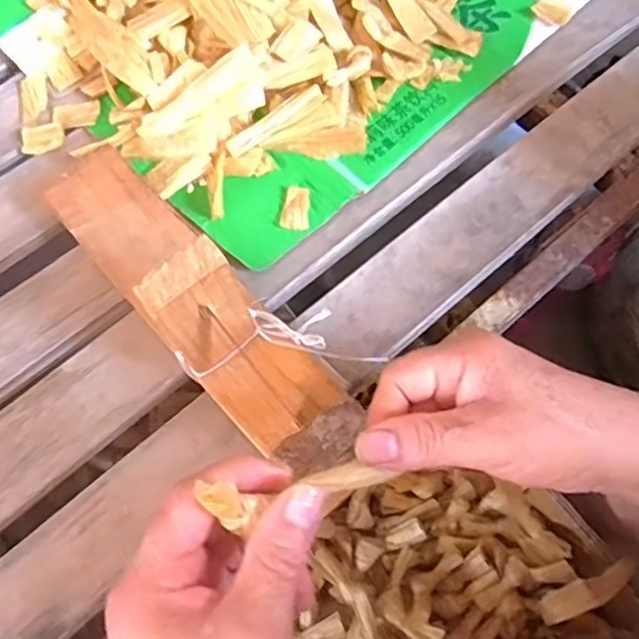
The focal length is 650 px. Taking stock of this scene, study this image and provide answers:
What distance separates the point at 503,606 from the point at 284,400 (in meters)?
0.257

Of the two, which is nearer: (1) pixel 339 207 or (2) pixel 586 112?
(1) pixel 339 207

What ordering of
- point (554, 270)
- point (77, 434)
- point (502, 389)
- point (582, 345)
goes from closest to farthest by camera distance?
point (502, 389)
point (77, 434)
point (554, 270)
point (582, 345)

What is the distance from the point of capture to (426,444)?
0.273 meters

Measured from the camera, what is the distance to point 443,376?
11.36 inches

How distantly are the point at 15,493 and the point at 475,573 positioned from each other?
32.6cm

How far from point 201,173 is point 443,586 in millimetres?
355

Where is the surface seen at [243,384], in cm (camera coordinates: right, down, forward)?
(-4.4, 3.8, 37.7)

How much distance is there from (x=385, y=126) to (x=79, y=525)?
0.329m

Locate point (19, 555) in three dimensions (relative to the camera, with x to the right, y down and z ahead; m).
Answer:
(-0.170, 0.134, 0.367)

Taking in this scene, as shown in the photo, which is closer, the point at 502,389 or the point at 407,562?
the point at 502,389

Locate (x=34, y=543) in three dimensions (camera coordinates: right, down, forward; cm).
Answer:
(-16.3, 12.8, 36.9)

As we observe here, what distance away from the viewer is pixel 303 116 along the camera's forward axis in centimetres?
45.0

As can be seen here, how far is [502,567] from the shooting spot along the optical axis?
1.602 feet

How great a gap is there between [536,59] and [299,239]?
0.792 feet

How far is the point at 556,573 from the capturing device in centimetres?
48.1

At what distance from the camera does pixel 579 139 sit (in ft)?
1.555

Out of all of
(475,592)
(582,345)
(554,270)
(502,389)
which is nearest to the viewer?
(502,389)

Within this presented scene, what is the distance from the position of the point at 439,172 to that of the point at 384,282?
0.095 m

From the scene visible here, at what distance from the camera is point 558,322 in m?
0.798

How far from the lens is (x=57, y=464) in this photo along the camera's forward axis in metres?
0.382

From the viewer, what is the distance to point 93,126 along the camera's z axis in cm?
47.1

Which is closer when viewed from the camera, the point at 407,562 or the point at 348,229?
the point at 348,229
